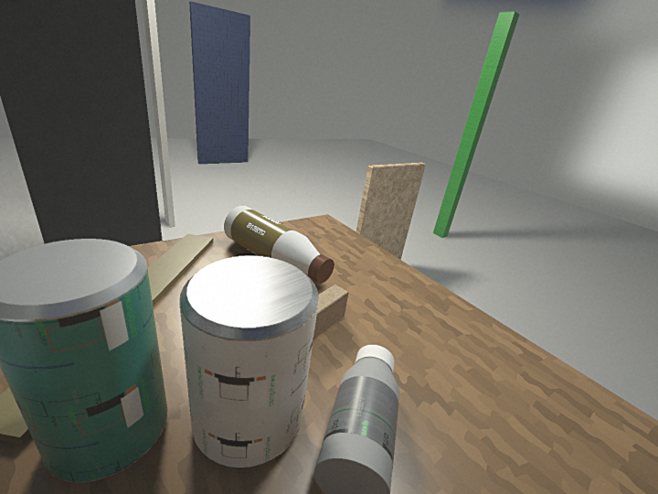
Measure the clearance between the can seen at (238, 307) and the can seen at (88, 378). About 0.6 in.
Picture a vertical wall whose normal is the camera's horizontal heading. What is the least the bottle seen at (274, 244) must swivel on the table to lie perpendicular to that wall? About 54°.
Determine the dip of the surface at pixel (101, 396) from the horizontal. About 90°.
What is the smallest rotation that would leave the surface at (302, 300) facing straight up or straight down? About 0°.
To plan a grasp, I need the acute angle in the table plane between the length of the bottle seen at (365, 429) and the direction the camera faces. About 11°.
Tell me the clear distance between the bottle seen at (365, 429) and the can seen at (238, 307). About 0.7 in.
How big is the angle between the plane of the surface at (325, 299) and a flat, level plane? About 1°.
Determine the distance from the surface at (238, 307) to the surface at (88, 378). About 2.9 in.
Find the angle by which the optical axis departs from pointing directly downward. About 63°.
